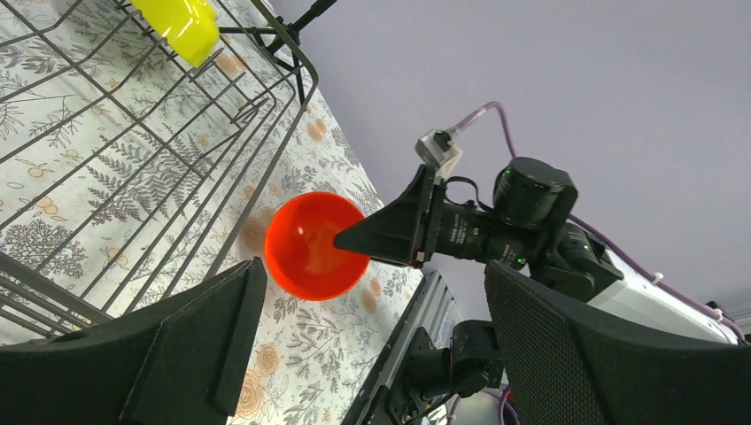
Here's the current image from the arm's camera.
**Question:** remaining gripper advance to the rack near (x=144, y=137)? Answer in centimeters.
**Answer:** 21.8 centimeters more.

**Question:** How much more forward travel do the fingers need to be level with the orange bowl near (x=316, y=270)? Answer in centimeters.
**Answer:** That'd be 13.6 centimeters.

**Question:** How far to the left or right of where the gripper is pointing is the orange bowl near (x=316, y=270)? Answer in centimeters.
**Answer:** Just about 6.3 centimeters left.

